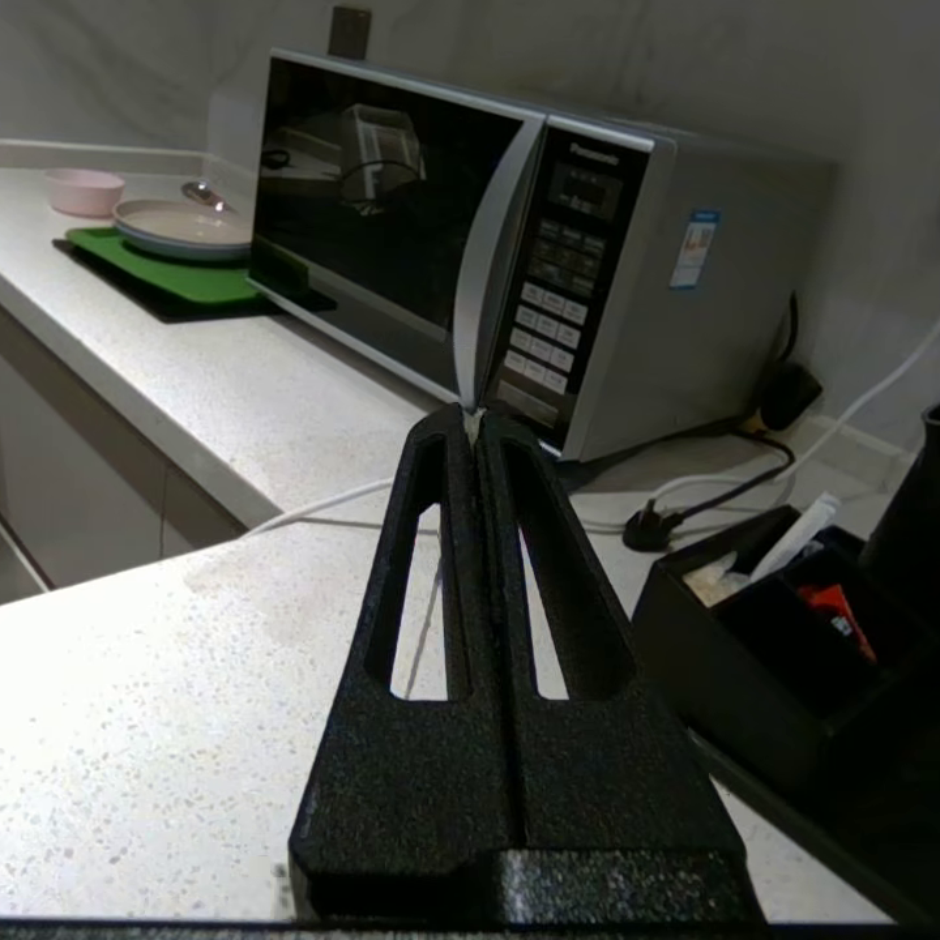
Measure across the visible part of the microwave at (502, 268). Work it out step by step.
True size ≈ 56.2 cm
Edges: (254, 217), (780, 327)
Size in the image = √((780 - 254)² + (327 - 217)²) = 537 px
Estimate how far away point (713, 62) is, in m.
0.892
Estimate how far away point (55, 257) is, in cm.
103.5
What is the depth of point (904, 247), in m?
0.799
